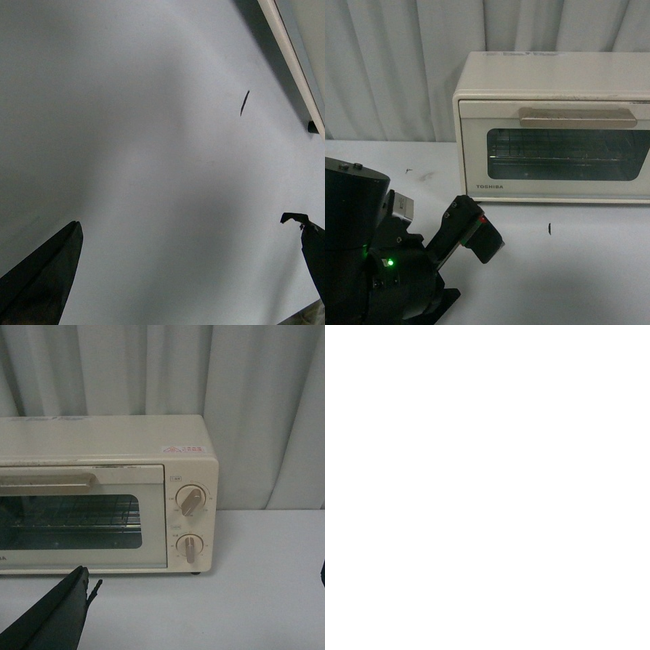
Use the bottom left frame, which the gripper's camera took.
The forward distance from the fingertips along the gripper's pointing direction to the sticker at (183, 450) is 10.1 inches.
